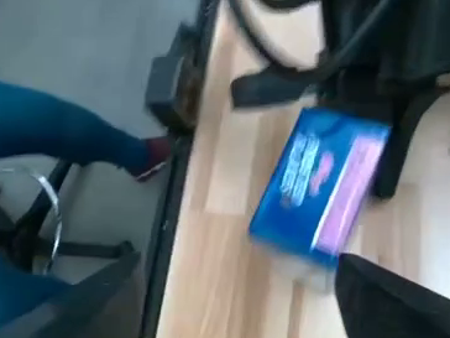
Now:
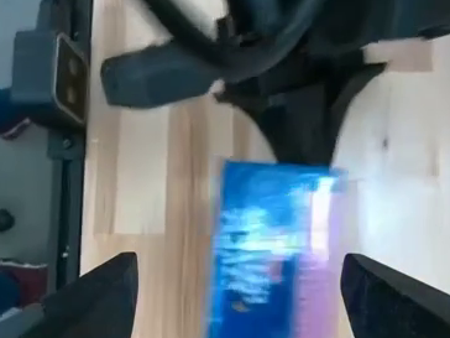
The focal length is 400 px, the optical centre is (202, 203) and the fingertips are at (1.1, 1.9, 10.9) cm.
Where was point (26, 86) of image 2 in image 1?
[154, 93]
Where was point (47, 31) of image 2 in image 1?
[175, 56]
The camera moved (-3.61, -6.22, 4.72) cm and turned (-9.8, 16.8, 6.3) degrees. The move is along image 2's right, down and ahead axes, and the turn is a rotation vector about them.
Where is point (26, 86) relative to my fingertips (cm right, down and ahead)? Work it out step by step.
In image 1: (154, 93)
Lens distortion: small
Corrected for the turn = (154, 93) rotated by (9.8, -16.8, -6.3) degrees = (0, 14)
Shift in y = 14 − 86 = -72 px
Pixels from centre = 14 − 203 = -189 px
Depth = (focal length × move down − pixels from centre × move ahead) / shift = (400 × (-6.22) − (-189) × 4.72) / (-72) = (-2488 − (-892.08)) / (-72) = -1595.92 / (-72) = 22.2 cm
Right of the camera = (x − centre x) × depth / focal length = (26 − 202) × 22.2 / 400 = -9.8 cm
Down from the camera = (y − centre y) × depth / focal length = (86 − 203) × 22.2 / 400 = -6.5 cm
Offset = (right, down, depth) − fingertips = (-9.8, -6.5, 22.2) − (1.1, 1.9, 10.9) = (-10.9, -8.4, 11.3) cm
Between the fingers? no
